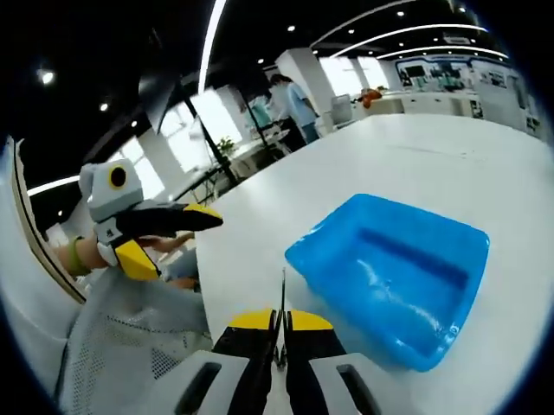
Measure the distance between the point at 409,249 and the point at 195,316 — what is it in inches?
11.55

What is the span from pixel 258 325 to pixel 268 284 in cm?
15.2

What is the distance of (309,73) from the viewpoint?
9.160ft

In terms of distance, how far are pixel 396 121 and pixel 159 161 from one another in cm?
422.8

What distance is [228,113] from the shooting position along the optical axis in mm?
3509

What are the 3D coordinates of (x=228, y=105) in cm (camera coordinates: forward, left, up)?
(344.4, 114.4, 263.1)

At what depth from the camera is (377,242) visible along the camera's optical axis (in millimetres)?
195

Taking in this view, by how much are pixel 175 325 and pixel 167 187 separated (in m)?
4.178

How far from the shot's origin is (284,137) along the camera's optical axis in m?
2.219

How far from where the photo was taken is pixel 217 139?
3621mm

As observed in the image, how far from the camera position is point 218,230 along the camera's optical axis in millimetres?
440

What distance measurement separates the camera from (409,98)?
1513mm

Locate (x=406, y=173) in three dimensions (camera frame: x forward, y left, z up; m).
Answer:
(0.282, -0.246, 0.093)

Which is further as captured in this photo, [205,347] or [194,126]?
[194,126]

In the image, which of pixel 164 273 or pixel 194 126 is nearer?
pixel 194 126

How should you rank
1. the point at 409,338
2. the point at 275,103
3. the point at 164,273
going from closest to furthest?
the point at 409,338 → the point at 164,273 → the point at 275,103

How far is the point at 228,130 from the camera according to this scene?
3652 mm

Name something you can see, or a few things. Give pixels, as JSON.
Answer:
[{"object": "tweezers", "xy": [283, 298]}]
